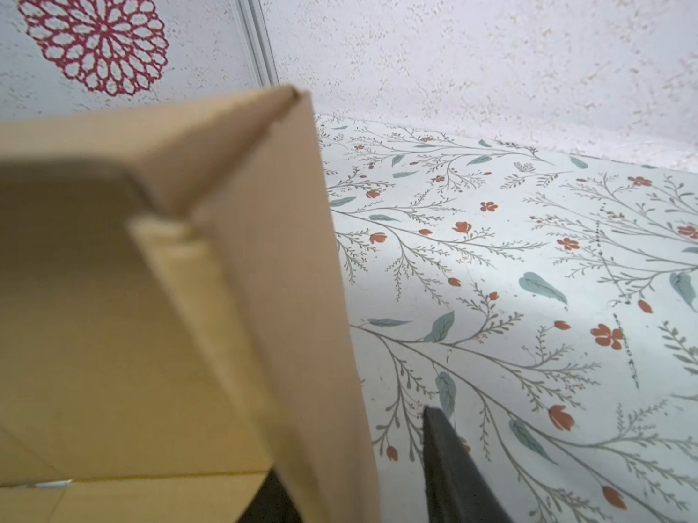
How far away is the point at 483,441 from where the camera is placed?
0.149 metres

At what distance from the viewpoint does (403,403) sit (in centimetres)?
17.0

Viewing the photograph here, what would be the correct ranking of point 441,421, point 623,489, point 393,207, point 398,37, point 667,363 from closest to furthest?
1. point 441,421
2. point 623,489
3. point 667,363
4. point 393,207
5. point 398,37

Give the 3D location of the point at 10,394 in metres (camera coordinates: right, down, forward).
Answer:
(-0.109, 0.040, 0.113)

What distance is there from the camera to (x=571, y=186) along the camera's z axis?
0.933ft

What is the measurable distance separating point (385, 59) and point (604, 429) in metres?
0.505

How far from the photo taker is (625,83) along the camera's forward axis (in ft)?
1.002

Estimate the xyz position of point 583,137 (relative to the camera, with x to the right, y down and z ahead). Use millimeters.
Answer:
(286, -141, 354)

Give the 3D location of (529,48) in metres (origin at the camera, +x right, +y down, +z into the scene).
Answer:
(0.215, -0.236, 0.347)

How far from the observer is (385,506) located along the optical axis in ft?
0.456

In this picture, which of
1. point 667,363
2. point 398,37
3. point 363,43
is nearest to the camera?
point 667,363

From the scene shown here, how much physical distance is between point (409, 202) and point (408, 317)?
5.41 inches

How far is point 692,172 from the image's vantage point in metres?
0.270

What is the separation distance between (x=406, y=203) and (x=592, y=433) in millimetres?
221

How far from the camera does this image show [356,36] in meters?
0.493

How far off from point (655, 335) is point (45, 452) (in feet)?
0.974

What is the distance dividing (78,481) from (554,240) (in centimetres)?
31.3

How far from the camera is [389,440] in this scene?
15.7cm

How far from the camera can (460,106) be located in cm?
43.8

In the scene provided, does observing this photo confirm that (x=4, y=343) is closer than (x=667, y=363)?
Yes

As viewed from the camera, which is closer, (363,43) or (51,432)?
(51,432)

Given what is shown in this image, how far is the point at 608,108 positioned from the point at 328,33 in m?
0.433

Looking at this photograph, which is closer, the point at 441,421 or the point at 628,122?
the point at 441,421
